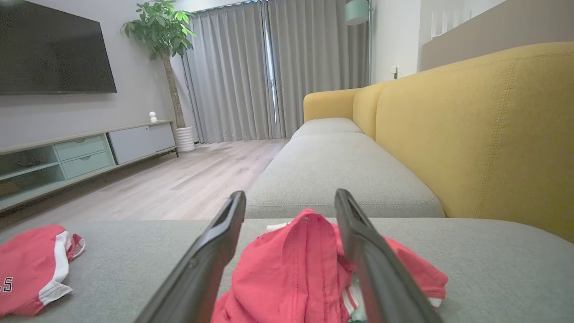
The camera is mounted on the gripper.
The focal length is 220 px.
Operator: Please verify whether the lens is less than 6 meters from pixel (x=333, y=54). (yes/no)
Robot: Yes.
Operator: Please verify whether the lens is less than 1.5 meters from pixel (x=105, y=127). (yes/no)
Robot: No.
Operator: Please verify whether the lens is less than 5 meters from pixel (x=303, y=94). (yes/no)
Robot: Yes.
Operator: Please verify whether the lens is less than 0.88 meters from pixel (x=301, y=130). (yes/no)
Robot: No.
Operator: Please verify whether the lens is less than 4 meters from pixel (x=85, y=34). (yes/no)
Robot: Yes.
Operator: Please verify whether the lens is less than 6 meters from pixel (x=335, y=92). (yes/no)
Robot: Yes.
